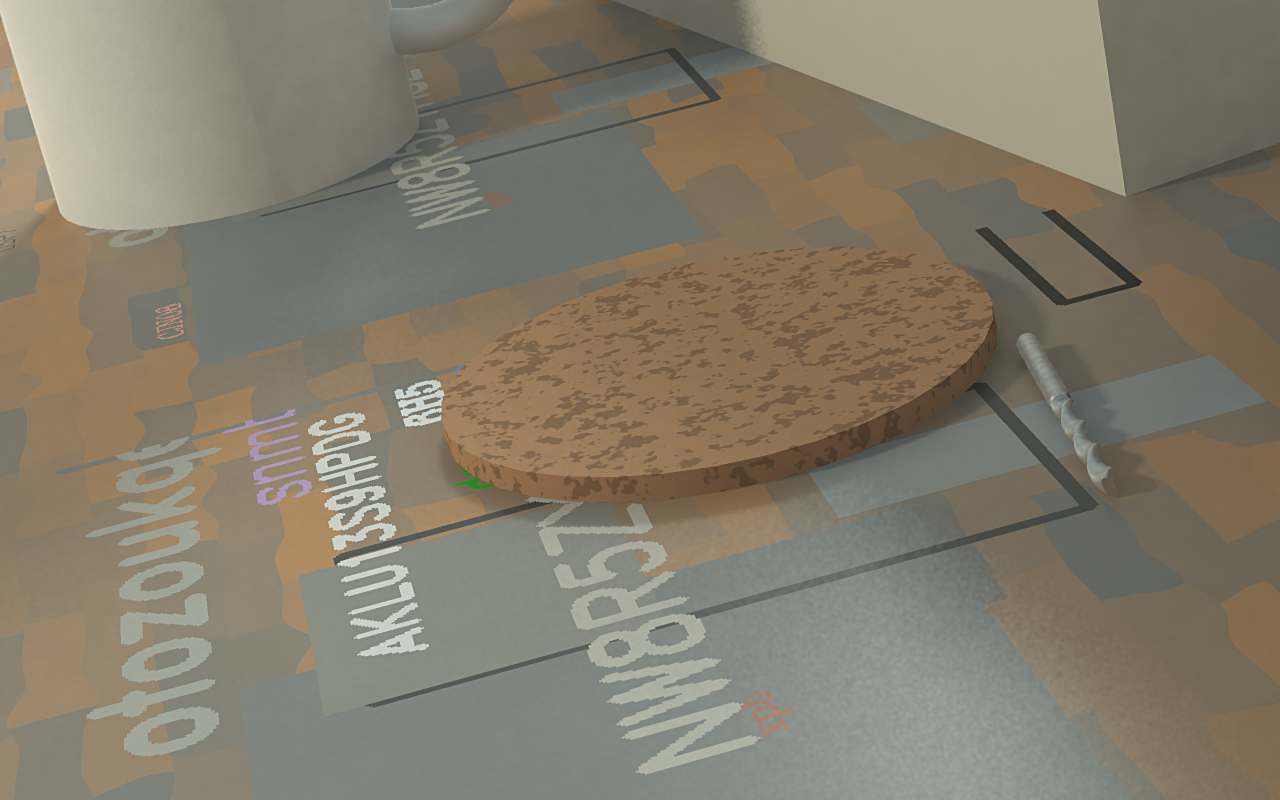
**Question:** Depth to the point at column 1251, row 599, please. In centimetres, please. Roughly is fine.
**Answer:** roughly 32 cm

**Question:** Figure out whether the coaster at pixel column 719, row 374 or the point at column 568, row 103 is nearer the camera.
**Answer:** the coaster at pixel column 719, row 374

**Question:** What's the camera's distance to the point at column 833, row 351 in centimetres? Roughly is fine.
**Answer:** roughly 41 cm

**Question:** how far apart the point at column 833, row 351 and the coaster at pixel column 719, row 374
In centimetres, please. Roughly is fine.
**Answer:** roughly 2 cm

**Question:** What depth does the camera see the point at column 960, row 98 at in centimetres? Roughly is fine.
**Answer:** roughly 50 cm

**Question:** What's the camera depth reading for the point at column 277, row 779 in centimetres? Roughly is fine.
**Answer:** roughly 33 cm

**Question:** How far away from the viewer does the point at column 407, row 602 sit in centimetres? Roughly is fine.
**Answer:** roughly 37 cm

